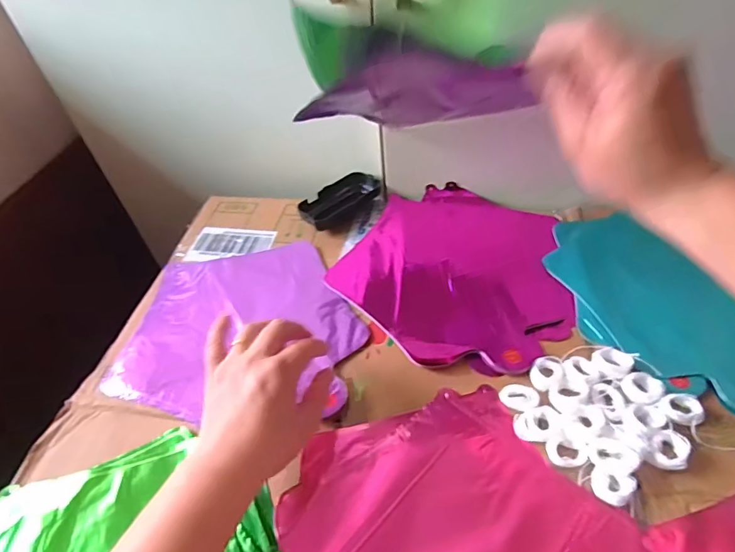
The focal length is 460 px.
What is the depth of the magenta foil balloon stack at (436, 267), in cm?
49.4
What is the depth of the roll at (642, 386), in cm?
37.9
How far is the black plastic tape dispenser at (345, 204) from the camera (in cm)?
58.7
